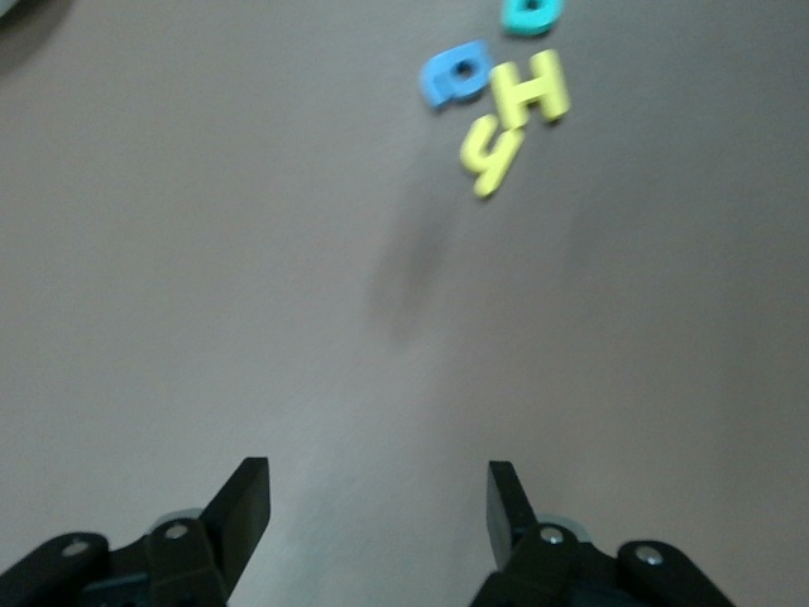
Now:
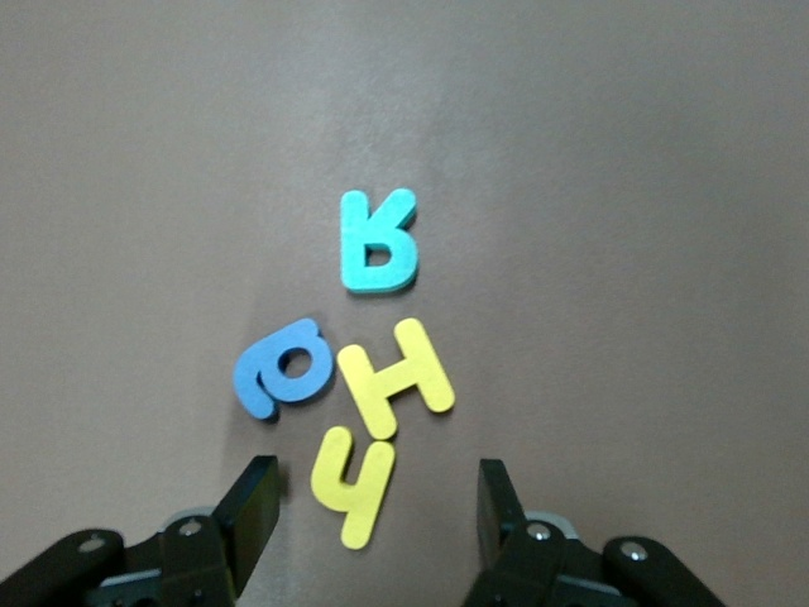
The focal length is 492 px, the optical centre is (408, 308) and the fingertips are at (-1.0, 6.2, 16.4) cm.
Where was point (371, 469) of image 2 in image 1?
[502, 147]
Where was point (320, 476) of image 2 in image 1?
[467, 148]
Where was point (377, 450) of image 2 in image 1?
[507, 135]
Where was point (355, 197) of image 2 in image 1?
out of view
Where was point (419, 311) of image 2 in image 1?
[551, 49]
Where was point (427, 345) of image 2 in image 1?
[555, 69]
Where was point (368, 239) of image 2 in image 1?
out of view
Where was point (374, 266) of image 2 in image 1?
[531, 8]
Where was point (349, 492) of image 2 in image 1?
[485, 160]
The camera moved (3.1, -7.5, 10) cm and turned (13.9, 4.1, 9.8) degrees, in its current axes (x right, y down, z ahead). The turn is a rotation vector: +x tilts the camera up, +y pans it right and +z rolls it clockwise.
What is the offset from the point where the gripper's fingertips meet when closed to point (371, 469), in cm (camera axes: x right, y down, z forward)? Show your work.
Same point in image 1: (502, 147)
Lens distortion: small
Without the rotation = (502, 147) rotated by (-13.9, -4.1, -9.8) degrees = (445, 262)
Disparity in y = 262 - 469 = -207 px
Pixels from centre = 262 - 308 = -46 px
Depth = (focal length * move down - pixels from centre * move ahead) / disparity = (492 * (-7.5) - (-46) * 10) / (-207) = (-3690 - (-460)) / (-207) = -3230 / (-207) = 15.6 cm
Right of the camera = (x - centre x) * depth / focal length = (371 - 408) * 15.6 / 492 = -1.2 cm
Down from the camera = (y - centre y) * depth / focal length = (469 - 308) * 15.6 / 492 = 5.1 cm
From the fingertips = (right, down, depth) - fingertips = (-1.2, 5.1, 15.6) - (-1.0, 6.2, 16.4) = (-0.2, -1.1, -0.8) cm
Between the fingers? maybe
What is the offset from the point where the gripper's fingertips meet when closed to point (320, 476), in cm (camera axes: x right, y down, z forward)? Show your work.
Same point in image 1: (467, 148)
Lens distortion: small
Without the rotation = (467, 148) rotated by (-13.9, -4.1, -9.8) degrees = (413, 268)
Disparity in y = 268 - 476 = -208 px
Pixels from centre = 268 - 308 = -40 px
Depth = (focal length * move down - pixels from centre * move ahead) / disparity = (492 * (-7.5) - (-40) * 10) / (-208) = (-3690 - (-400)) / (-208) = -3290 / (-208) = 15.8 cm
Right of the camera = (x - centre x) * depth / focal length = (320 - 408) * 15.8 / 492 = -2.8 cm
Down from the camera = (y - centre y) * depth / focal length = (476 - 308) * 15.8 / 492 = 5.4 cm
From the fingertips = (right, down, depth) - fingertips = (-2.8, 5.4, 15.8) - (-1.0, 6.2, 16.4) = (-1.8, -0.8, -0.6) cm
Between the fingers? yes
